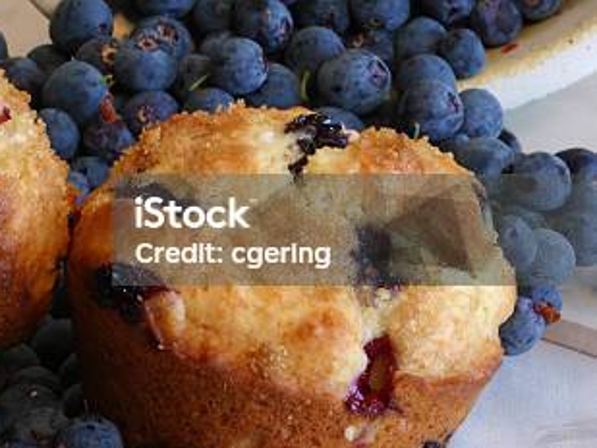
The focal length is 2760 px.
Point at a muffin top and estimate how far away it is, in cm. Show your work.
Position in the image: (304, 313)
Opposite edges: (103, 186), (497, 336)
Size in the image = √((497 − 103)² + (336 − 186)²) = 422 px
True size ≈ 6.9 cm
Depth = focal length × true size ÷ size in the image = 2760 × 6.9 ÷ 422 = 45.1 cm
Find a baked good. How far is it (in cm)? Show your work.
Position in the image: (284, 344)
Opposite edges: (72, 240), (470, 406)
Size in the image = √((470 − 72)² + (406 − 240)²) = 431 px
True size ≈ 7.0 cm
Depth = focal length × true size ÷ size in the image = 2760 × 7.0 ÷ 431 = 44.8 cm
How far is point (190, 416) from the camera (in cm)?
45.1
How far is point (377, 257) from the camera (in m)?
0.452
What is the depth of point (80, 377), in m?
0.470
